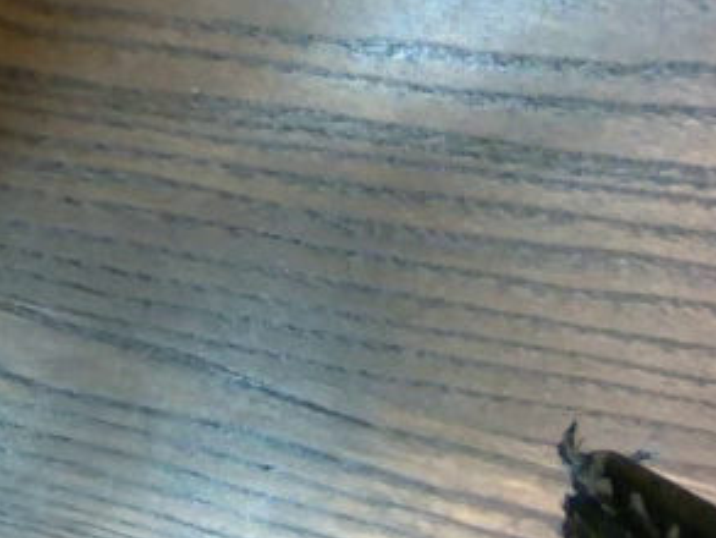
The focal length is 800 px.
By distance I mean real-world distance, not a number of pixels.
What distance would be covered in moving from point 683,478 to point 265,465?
0.076 m

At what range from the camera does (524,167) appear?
131mm

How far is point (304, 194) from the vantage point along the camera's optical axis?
12.7 centimetres

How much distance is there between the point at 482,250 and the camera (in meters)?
0.136

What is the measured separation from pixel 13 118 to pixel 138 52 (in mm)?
22

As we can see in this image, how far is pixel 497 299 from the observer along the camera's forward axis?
0.460 ft

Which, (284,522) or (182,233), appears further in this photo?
(284,522)

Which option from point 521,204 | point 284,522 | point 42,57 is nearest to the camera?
point 42,57

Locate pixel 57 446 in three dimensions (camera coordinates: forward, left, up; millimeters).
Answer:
(140, 55, -33)

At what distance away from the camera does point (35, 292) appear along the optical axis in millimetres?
127

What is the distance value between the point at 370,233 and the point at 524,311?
0.099 feet

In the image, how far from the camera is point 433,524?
16.0 centimetres

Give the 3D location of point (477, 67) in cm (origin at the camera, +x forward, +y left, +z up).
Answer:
(12.2, -1.7, 3.0)

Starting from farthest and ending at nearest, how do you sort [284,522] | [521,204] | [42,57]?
1. [284,522]
2. [521,204]
3. [42,57]

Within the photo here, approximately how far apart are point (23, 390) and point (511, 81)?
9.6cm

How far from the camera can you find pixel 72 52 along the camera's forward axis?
0.111 metres

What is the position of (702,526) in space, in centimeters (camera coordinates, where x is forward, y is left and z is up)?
(8.4, -3.1, -2.4)

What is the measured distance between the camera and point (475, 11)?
0.390ft

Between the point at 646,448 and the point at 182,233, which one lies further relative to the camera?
the point at 646,448

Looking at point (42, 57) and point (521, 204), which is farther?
point (521, 204)

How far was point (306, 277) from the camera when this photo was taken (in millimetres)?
133

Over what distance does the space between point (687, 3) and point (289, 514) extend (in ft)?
0.356
